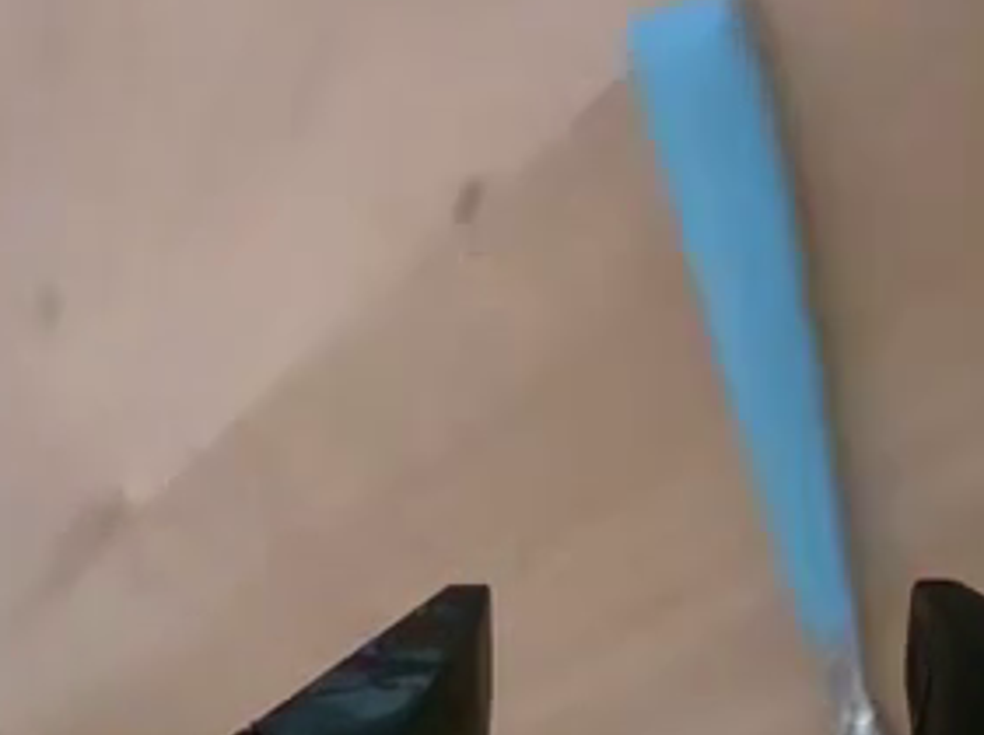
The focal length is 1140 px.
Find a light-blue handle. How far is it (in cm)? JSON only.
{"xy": [698, 71], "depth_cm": 14.2}
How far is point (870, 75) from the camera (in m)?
0.143
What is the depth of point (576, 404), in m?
0.173
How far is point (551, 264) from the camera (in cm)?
16.6
